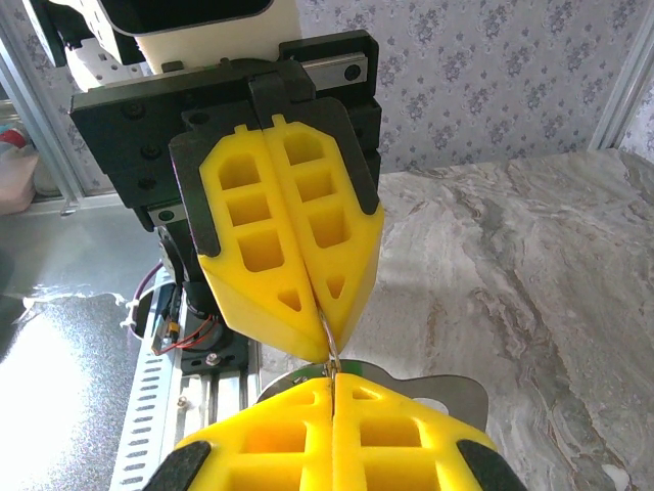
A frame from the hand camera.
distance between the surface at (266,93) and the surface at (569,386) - 42.1 cm
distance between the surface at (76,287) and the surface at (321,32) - 50.4 cm
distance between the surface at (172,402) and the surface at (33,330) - 21.1 cm
